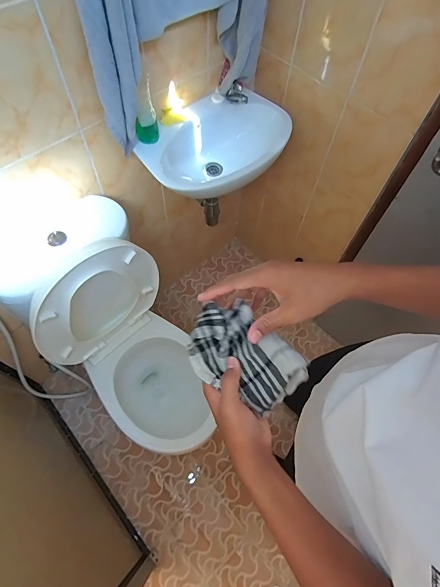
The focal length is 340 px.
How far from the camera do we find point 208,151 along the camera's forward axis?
3.383 feet

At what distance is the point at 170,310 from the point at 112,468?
2.206 ft

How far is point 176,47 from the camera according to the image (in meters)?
0.810

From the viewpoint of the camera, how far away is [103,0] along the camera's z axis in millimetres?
586

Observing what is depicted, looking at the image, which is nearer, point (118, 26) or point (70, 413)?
point (118, 26)

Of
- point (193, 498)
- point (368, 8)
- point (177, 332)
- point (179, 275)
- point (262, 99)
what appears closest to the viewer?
point (368, 8)

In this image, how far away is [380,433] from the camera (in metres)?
0.307

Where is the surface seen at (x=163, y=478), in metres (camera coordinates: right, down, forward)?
(-0.213, 0.694, 1.273)

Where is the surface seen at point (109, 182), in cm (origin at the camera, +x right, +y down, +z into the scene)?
(-30.5, -30.7, 93.9)

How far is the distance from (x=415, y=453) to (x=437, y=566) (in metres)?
0.074

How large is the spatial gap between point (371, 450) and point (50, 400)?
1.350 metres

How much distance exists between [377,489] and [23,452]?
1.167 metres

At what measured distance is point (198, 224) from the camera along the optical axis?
163.3 cm

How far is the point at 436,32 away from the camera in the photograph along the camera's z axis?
27.69 inches

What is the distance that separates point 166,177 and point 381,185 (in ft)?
2.005

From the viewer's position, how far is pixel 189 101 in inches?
37.54

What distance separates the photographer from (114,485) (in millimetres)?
1247

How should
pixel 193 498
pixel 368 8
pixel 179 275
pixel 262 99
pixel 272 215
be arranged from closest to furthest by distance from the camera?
pixel 368 8 → pixel 262 99 → pixel 193 498 → pixel 272 215 → pixel 179 275

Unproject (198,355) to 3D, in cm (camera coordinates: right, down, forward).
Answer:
(-2.7, 7.5, 41.1)

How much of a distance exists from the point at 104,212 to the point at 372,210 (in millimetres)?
783

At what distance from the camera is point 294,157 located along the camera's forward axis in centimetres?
114.4

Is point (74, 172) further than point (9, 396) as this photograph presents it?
No

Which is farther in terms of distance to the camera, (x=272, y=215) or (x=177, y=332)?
(x=272, y=215)
